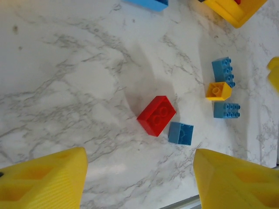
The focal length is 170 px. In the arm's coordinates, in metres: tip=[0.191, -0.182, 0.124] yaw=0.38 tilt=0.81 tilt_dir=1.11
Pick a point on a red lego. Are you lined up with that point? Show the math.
Red lego: pixel (157, 115)
Spot straight below the gripper: (77, 129)
Offset right in the picture ≈ 0.098 m
Offset up in the picture ≈ 0.013 m
Picture right, in the arm's axes = (cos(yaw), sin(yaw)) = (cos(0.38), sin(0.38)) = (0.929, 0.371)
Picture up, in the arm's axes = (-sin(yaw), cos(yaw)) = (-0.371, 0.929)
Move = offset right × picture right + offset up × picture up = 0.098 × (0.929, 0.371) + 0.013 × (-0.371, 0.929) = (0.086, 0.048) m
Goal = tip + move = (0.191, -0.182) + (0.086, 0.048) = (0.277, -0.134) m
Distance to move = √(0.086² + 0.048²) = 0.098 m
Lined up (within 0.02 m)? 0.098 ≥ 0.02, so no
